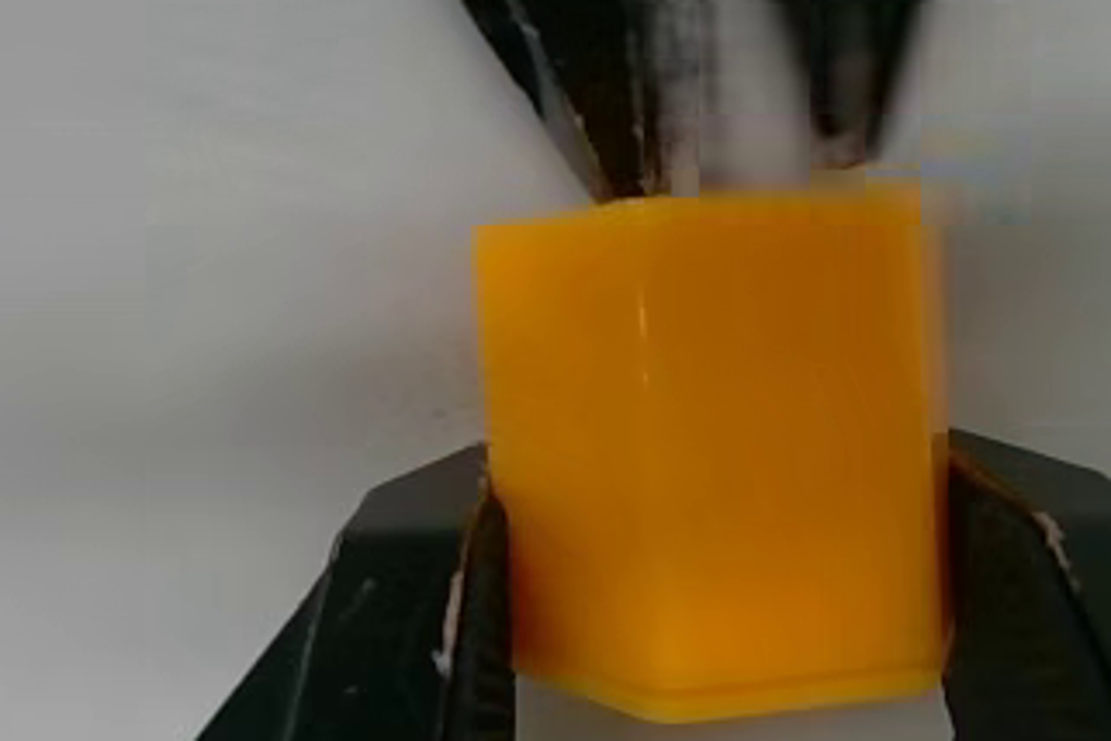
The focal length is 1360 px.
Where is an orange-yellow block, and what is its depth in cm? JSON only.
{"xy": [707, 365], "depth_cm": 8.0}
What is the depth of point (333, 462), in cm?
9.9
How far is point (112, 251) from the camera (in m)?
0.099
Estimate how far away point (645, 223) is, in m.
0.080
